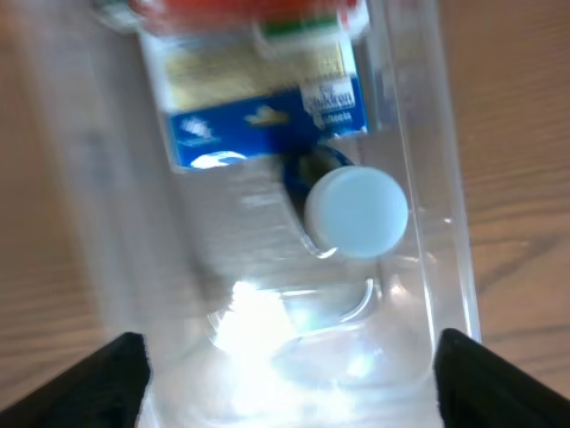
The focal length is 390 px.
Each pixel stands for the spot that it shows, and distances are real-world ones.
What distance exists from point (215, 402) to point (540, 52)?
297mm

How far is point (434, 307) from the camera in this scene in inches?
9.81

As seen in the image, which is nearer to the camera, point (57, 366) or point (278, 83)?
point (278, 83)

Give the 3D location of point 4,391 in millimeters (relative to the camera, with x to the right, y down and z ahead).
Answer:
(-178, 113, 240)

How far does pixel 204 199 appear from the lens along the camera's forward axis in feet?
0.759

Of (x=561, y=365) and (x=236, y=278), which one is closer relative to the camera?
(x=236, y=278)

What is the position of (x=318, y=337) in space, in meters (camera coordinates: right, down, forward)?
(0.022, 0.079, 0.247)

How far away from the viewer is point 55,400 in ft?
0.208

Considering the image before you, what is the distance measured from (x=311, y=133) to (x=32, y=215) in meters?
0.172

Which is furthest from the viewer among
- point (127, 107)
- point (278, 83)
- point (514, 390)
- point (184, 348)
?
point (184, 348)

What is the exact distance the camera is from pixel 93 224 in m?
0.230

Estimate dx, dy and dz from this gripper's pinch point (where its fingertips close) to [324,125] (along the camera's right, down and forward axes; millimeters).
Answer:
(22, -79, 101)

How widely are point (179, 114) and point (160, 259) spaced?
92mm

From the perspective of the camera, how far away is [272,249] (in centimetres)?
23.7

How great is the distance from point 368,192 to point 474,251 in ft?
0.528

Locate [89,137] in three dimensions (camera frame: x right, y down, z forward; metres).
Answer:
(-0.114, -0.045, 0.223)

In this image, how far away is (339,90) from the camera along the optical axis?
194 millimetres

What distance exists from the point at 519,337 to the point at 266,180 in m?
0.197

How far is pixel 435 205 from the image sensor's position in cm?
24.0

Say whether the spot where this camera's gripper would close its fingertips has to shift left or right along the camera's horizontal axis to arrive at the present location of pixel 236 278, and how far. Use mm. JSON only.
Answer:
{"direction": "left", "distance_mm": 28}

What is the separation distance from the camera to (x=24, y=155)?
0.730 feet

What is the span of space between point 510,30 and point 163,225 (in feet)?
0.781

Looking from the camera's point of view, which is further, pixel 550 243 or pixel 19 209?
pixel 550 243

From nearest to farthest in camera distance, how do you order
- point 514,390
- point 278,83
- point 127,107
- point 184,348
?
1. point 514,390
2. point 278,83
3. point 127,107
4. point 184,348

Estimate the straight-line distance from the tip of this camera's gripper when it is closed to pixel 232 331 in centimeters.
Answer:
15.7

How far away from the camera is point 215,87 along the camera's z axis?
191 millimetres

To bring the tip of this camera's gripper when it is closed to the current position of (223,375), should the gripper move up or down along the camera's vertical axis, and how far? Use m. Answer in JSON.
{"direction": "down", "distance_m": 0.070}
